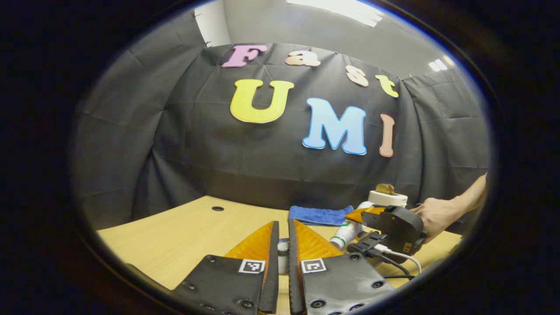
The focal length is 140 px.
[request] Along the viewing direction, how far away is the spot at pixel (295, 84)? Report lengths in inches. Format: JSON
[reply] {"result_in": 30.8}
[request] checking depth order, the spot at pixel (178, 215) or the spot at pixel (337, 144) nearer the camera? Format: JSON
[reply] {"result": "spot at pixel (178, 215)"}
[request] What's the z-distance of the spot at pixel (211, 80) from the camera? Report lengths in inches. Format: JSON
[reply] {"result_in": 29.9}
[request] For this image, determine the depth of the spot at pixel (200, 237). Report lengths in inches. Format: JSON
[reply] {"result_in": 12.4}
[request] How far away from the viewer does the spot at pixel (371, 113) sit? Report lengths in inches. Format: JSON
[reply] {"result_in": 29.3}
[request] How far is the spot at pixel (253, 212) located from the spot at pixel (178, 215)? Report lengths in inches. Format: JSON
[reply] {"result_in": 14.0}
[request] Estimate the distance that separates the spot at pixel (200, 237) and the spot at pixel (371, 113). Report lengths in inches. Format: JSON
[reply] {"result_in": 44.9}
